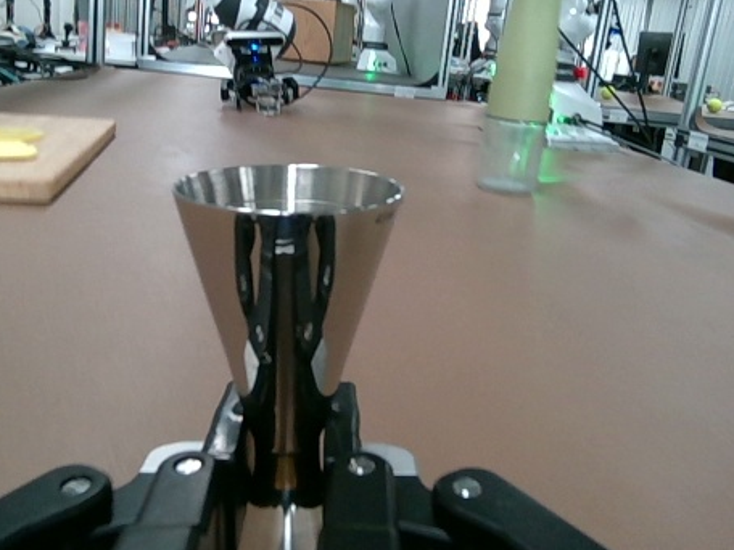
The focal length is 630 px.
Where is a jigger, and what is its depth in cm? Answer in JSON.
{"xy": [285, 240], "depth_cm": 10.9}
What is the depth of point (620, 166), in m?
1.000
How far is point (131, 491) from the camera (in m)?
0.119
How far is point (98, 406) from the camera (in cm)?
24.8
